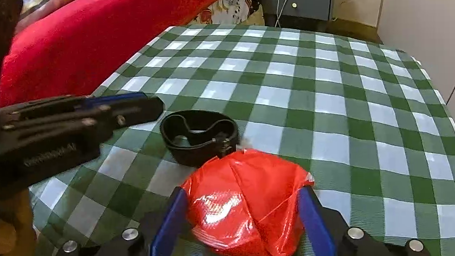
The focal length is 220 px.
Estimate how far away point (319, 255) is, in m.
0.08
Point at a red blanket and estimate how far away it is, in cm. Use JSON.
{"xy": [116, 19], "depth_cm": 27.9}
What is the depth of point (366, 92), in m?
0.22
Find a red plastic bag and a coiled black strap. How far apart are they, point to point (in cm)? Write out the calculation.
Red plastic bag: pixel (248, 210), depth ≈ 10.9 cm
Coiled black strap: pixel (197, 135), depth ≈ 17.0 cm
Gap in the image plane ≈ 5.4 cm
Depth gap = 17.0 − 10.9 = 6.1 cm
Total distance = √(gap in the image plane² + depth gap²) = √(5.4² + 6.1²) = 8.1 cm
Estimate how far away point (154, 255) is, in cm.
6.5
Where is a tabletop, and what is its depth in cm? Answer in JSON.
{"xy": [369, 102], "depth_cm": 21.1}
